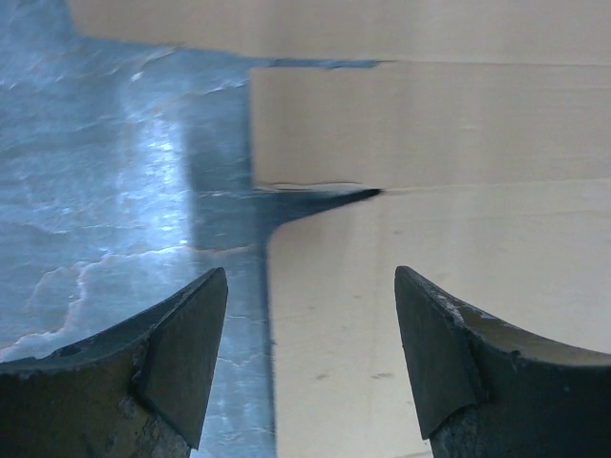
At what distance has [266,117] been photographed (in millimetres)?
168

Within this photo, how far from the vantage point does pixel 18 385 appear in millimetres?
46

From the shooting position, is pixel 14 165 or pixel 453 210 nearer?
pixel 14 165

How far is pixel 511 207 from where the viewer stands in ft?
0.662

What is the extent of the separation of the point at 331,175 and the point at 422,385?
0.336 feet

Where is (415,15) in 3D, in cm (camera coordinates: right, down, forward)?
(4.7, -9.6, 16.6)

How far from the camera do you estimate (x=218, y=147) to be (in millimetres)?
168

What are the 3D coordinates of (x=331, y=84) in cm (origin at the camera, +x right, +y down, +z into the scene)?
(0.9, -6.5, 16.8)

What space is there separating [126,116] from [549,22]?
0.201 meters

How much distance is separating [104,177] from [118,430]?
0.125 meters

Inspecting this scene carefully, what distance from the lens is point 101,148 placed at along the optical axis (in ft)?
0.523

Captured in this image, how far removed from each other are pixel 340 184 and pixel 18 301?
16.1 cm

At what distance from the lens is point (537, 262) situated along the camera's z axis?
21.5cm

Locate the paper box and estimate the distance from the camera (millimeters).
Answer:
(439,238), 199 millimeters

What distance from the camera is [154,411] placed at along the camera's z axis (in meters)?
0.082

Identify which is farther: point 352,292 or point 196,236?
point 352,292

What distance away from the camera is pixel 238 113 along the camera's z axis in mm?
165

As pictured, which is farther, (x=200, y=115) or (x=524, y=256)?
(x=524, y=256)
